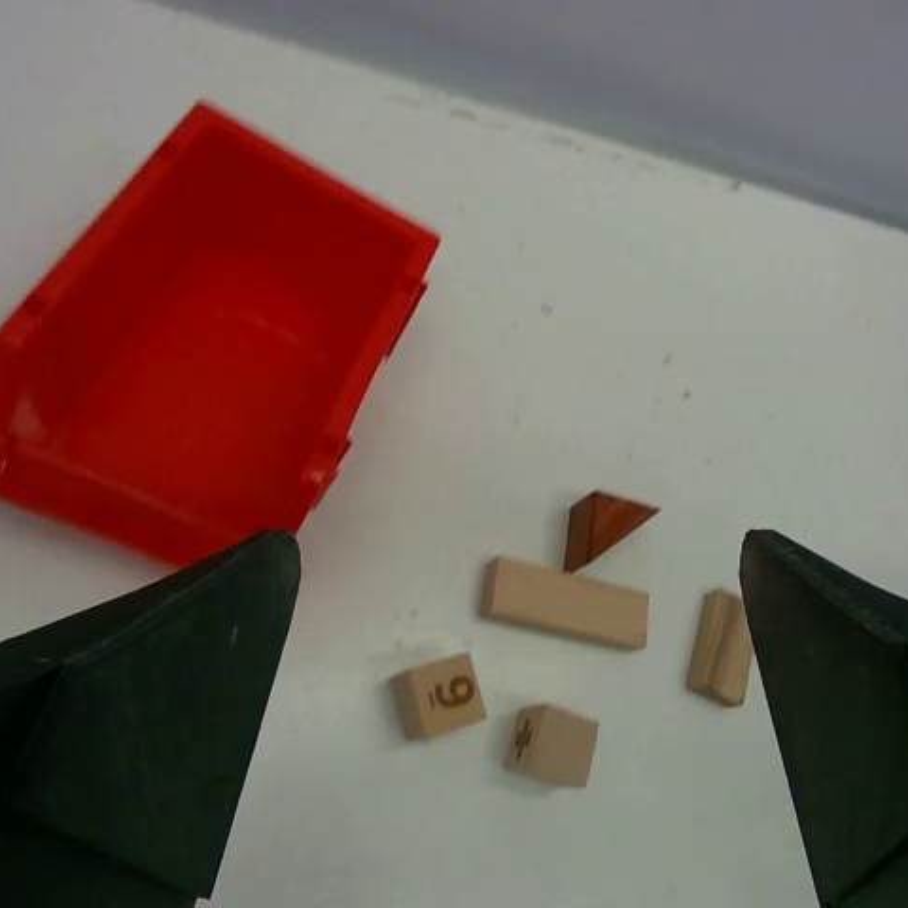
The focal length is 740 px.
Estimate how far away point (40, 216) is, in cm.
34.6
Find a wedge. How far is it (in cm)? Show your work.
Pixel: (606, 524)
Edges: (582, 500), (615, 544)
Apparent size = √((615 - 582)² + (544 - 500)²) = 55 px
Physical size ≈ 2.9 cm
Distance = focal length · physical size / apparent size = 740 · 2.9 / 55 = 39.0 cm
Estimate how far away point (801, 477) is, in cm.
50.9
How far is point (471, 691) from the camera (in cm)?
32.4
